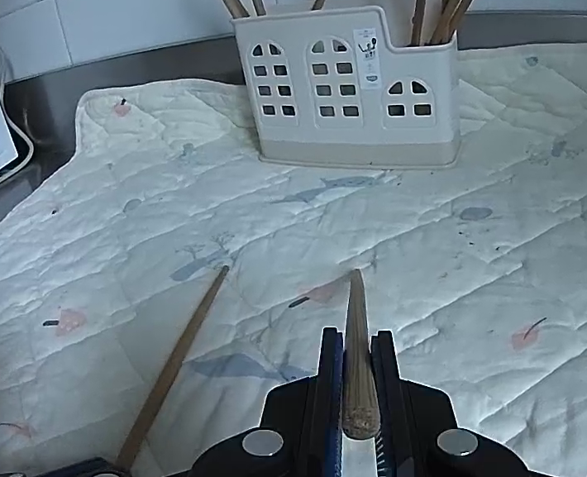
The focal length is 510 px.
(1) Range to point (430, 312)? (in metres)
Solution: 0.276 metres
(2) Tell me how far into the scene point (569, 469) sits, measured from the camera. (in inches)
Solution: 6.8 inches
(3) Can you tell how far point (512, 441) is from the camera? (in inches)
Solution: 7.6 inches
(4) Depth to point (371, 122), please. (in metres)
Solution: 0.422 metres
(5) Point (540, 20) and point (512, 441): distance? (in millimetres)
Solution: 398 millimetres
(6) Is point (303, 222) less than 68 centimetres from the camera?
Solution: yes
